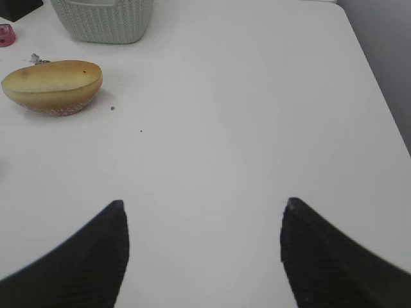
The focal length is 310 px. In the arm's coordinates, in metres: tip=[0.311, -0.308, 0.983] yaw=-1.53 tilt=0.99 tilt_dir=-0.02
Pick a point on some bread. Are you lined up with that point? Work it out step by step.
Bread: pixel (53, 86)
Where the gripper would land if lowered straight down: (182, 287)
Error right in the image ≈ -0.161 m
Error up in the image ≈ 0.222 m
Image right, in the arm's axes = (cos(yaw), sin(yaw)) = (cos(-1.53), sin(-1.53)) = (0.041, -0.999)
Image up, in the arm's axes = (-sin(yaw), cos(yaw)) = (0.999, 0.041)
Move = error right × image right + error up × image up = -0.161 × (0.041, -0.999) + 0.222 × (0.999, 0.041) = (0.215, 0.170) m
Goal = tip + move = (0.311, -0.308) + (0.215, 0.170) = (0.526, -0.138) m
Distance to move = √(0.215² + 0.170²) = 0.274 m
Lined up (within 0.02 m)? 0.274 ≥ 0.02, so no
